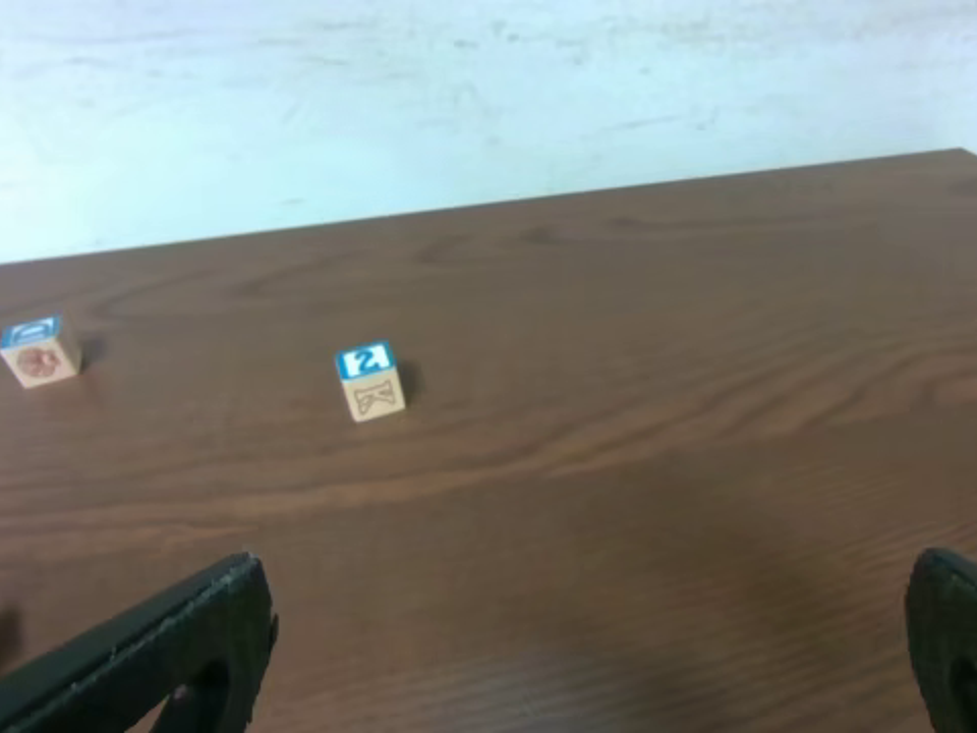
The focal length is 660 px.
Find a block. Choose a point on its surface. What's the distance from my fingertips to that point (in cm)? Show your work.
Where the fingertips would meet: at (576, 606), depth ≈ 9.5 cm
Block: at (39, 345), depth ≈ 39.6 cm
Ahead = object depth - fingertip depth = 39.6 - 9.5 = 30.1 cm
Right of the fingertips ≈ -32.6 cm
Down from the fingertips ≈ -4.6 cm
Distance = √(ahead² + right² + down²) = √(30.1² + (-32.6)² + (-4.6)²) = 44.6 cm
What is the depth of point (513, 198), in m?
0.630
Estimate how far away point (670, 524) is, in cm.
30.6
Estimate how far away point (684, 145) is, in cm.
63.4
